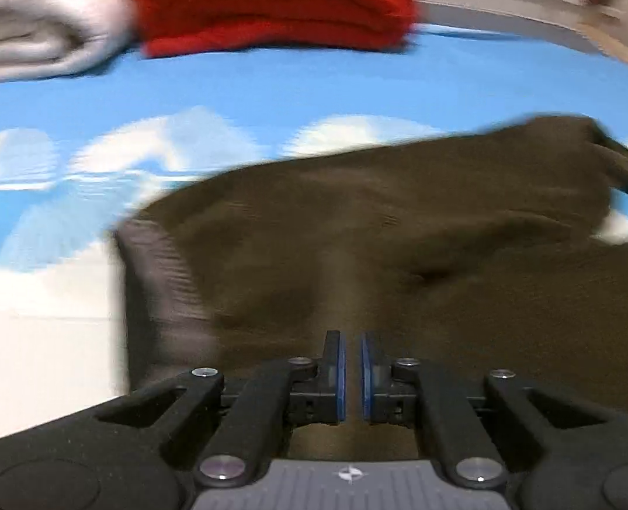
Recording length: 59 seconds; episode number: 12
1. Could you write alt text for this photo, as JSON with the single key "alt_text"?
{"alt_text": "A black two-fingered gripper in front of a dark brown garment on a blue and white patterned sheet, with red and pale cloths behind."}
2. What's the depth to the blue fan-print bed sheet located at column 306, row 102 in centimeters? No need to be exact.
65
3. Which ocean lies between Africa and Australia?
The Indian Ocean lies between Africa and Australia.
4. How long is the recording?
The recording is 59 seconds long.
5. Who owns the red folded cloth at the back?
The photo doesn't show who owns the red cloth, so I can't tell.
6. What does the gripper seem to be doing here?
It seems to be handling laundry, perhaps getting ready to fold or move a garment.
